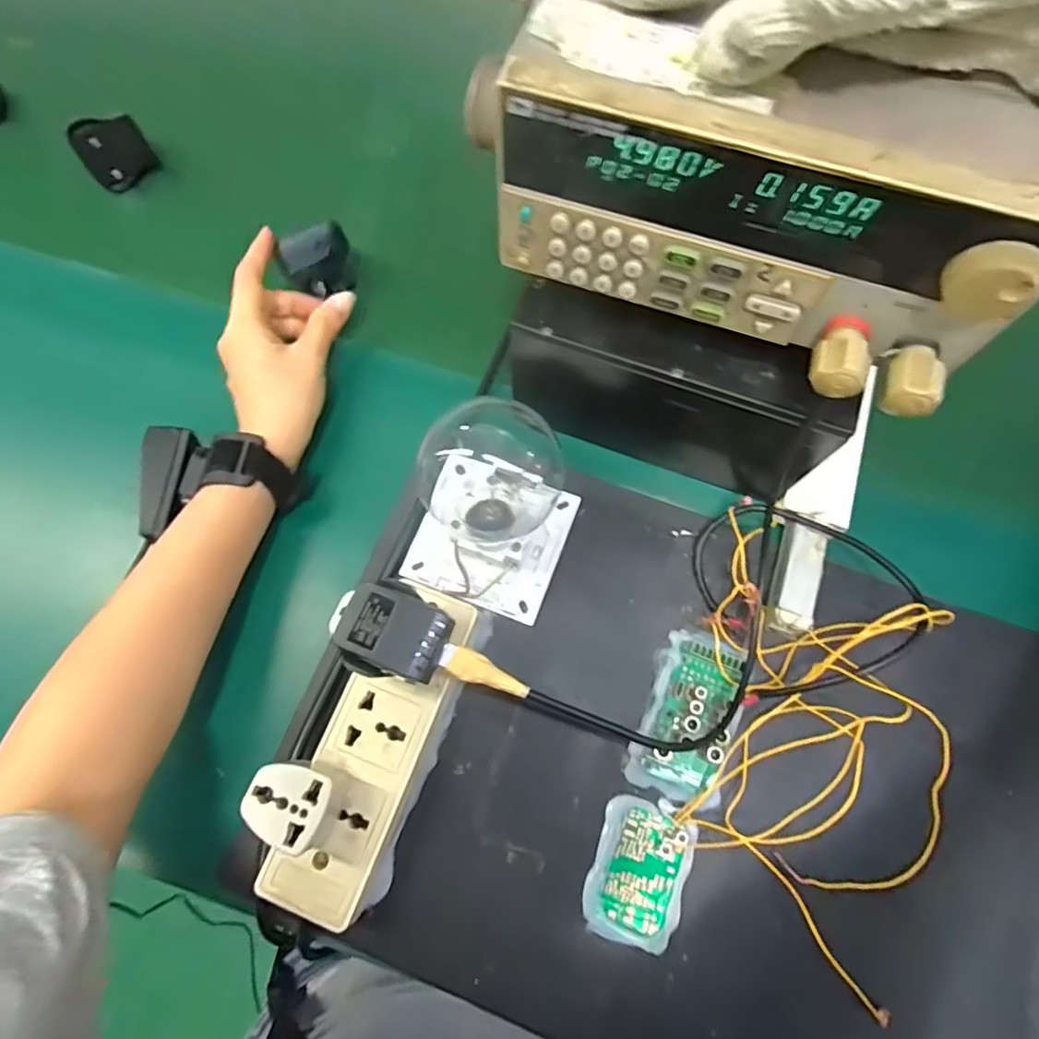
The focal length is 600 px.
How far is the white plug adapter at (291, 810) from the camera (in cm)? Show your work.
Edge pixels: (306, 766), (269, 846)
Real size: about 4.3 cm
Size in the image = sqrt((306 - 269)^2 + (846 - 766)^2) = 88 px
Depth = focal length * real size / size in the image = 600 * 4.3 / 88 = 29.3 cm
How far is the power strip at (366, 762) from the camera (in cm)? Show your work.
Edge pixels: (419, 588), (291, 914)
Real size: about 19.0 cm
Size in the image = sqrt((419 - 291)^2 + (914 - 588)^2) = 350 px
Depth = focal length * real size / size in the image = 600 * 19.0 / 350 = 32.6 cm
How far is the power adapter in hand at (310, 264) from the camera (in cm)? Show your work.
Edge pixels: (280, 272), (350, 245)
Real size: about 5.2 cm
Size in the image = sqrt((350 - 280)^2 + (272 - 245)^2) = 75 px
Depth = focal length * real size / size in the image = 600 * 5.2 / 75 = 41.6 cm
